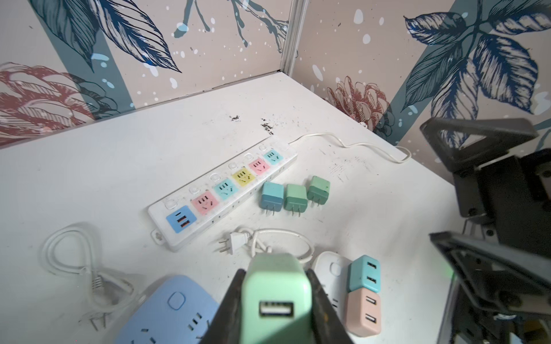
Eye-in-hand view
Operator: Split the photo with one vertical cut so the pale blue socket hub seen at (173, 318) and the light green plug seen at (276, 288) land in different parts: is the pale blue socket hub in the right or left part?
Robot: left
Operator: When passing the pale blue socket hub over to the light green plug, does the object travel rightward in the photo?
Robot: yes
